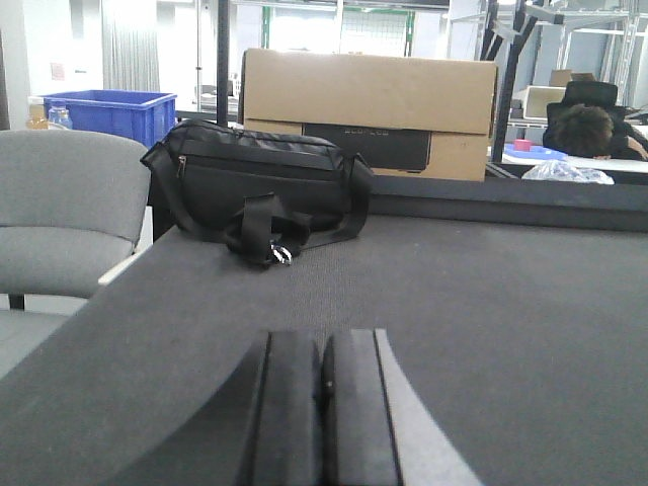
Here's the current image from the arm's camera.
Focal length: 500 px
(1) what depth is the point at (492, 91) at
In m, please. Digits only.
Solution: 0.887
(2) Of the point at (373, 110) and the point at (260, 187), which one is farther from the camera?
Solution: point at (373, 110)
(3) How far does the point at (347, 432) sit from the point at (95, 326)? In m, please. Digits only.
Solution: 0.466
